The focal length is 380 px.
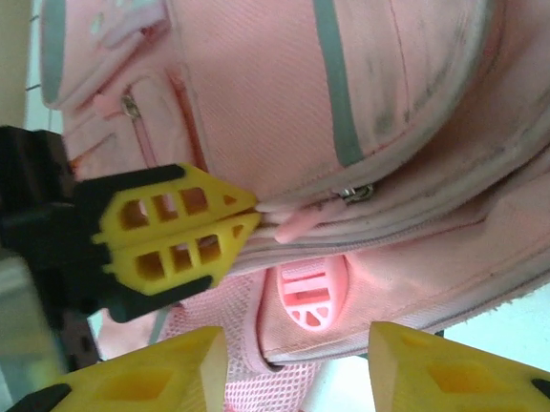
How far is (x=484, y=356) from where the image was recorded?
0.070 m

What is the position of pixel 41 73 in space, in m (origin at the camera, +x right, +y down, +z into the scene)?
(-0.188, -0.107, 0.306)

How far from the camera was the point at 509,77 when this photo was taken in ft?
0.346

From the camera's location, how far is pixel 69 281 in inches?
5.05

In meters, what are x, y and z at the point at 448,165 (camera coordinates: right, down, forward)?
(0.054, -0.013, 0.115)

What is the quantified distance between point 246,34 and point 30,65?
53.7 cm

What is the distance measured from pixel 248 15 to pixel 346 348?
0.475ft

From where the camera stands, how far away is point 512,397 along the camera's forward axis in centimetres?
5.7

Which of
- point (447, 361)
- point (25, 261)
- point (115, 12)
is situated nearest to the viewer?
point (447, 361)

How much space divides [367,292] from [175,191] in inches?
3.24

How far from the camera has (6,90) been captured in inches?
23.45

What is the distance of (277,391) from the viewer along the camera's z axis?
0.201 metres

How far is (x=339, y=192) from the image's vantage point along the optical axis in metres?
0.133

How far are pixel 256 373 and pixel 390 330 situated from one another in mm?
112

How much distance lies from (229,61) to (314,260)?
0.097 m

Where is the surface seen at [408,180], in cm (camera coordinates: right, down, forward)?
(4.4, -0.8, 12.2)

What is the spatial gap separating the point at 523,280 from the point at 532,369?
0.138ft

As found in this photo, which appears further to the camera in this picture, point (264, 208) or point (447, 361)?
point (264, 208)

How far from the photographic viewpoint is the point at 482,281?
108mm

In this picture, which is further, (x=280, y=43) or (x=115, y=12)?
(x=115, y=12)

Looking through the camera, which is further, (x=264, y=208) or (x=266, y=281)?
(x=266, y=281)

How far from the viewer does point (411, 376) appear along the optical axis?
0.211ft

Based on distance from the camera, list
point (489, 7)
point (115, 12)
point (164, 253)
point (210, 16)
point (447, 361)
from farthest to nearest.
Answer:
point (115, 12) → point (210, 16) → point (164, 253) → point (489, 7) → point (447, 361)
